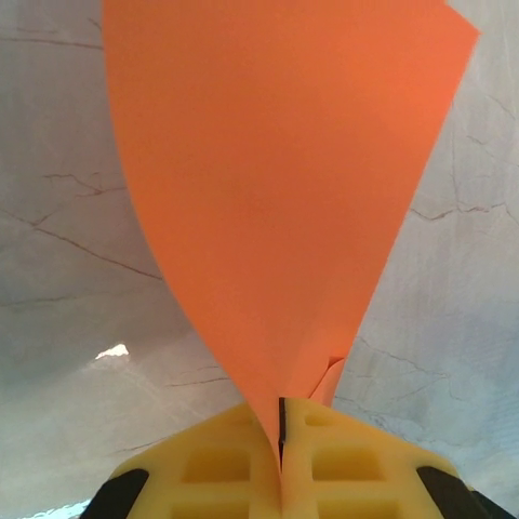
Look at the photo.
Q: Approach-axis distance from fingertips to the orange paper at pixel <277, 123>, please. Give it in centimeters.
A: 3.8 centimeters along the approach axis.
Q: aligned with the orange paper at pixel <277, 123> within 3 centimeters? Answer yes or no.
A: no
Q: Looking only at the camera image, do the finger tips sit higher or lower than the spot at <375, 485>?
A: The finger tips are higher in the camera image.
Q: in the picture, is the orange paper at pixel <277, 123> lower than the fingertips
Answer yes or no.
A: No.
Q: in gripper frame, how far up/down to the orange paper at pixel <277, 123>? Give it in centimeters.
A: You'd move 5.7 centimeters up.
